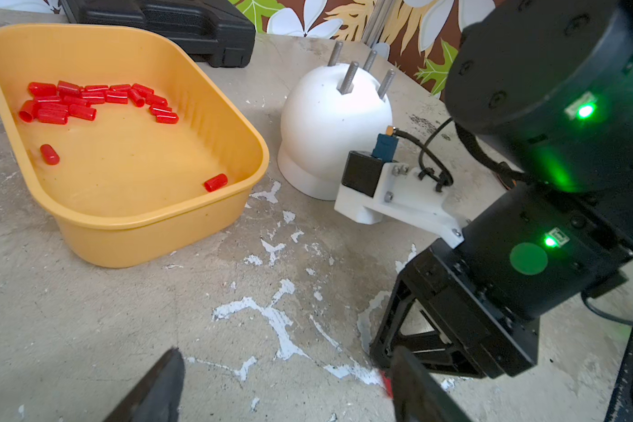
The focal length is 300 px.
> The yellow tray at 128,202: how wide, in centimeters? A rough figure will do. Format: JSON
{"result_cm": 17}
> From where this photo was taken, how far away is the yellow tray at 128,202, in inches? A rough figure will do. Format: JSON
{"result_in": 10}
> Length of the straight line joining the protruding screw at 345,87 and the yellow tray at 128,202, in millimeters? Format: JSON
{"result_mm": 211}
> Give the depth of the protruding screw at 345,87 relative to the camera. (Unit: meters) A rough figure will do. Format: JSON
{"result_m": 0.27}
